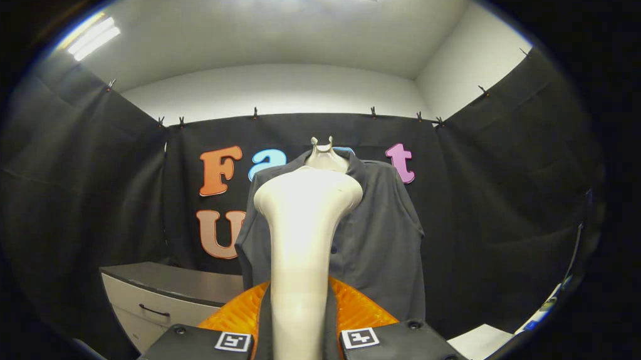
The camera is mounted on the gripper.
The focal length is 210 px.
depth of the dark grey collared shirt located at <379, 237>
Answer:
45.3 centimetres.
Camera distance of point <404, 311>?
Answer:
36.6 centimetres.
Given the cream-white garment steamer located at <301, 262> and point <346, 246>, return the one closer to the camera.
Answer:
The cream-white garment steamer located at <301, 262>.
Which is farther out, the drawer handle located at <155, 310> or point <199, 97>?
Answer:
Point <199, 97>.
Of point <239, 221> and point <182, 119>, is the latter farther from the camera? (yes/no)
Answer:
Yes.
